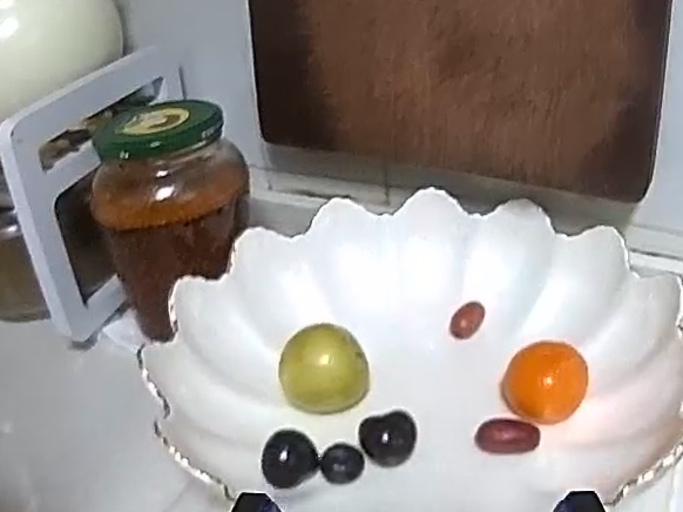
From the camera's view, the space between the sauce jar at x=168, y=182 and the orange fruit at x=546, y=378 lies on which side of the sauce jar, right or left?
right
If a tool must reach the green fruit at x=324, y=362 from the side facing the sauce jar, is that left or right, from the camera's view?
left
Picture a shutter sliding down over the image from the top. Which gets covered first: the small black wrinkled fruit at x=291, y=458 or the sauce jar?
the sauce jar
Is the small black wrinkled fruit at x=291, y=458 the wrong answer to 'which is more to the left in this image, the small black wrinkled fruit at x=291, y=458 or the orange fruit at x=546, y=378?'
no
